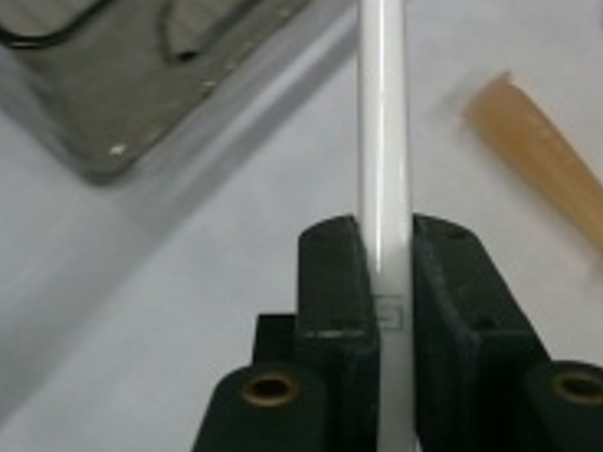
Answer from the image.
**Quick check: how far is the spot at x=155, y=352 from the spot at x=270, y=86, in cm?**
Somewhere around 9.4 cm.

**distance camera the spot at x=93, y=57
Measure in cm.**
16.4 cm or so.

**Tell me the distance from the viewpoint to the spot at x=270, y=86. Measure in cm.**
That's 23.7 cm.

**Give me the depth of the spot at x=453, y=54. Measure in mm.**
That's 246 mm.

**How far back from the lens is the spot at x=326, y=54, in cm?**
It's roughly 24.3 cm from the lens.

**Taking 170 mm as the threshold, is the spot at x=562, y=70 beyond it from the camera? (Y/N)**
Y

